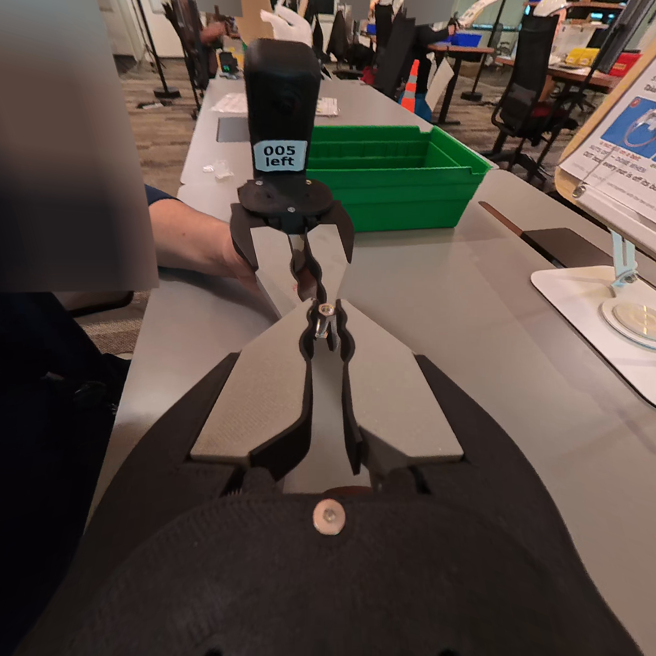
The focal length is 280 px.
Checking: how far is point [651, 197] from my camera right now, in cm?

25.2 centimetres

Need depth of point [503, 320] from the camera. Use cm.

34.3 centimetres

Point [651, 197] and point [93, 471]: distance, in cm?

59.4 centimetres

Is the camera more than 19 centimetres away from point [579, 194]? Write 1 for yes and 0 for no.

1

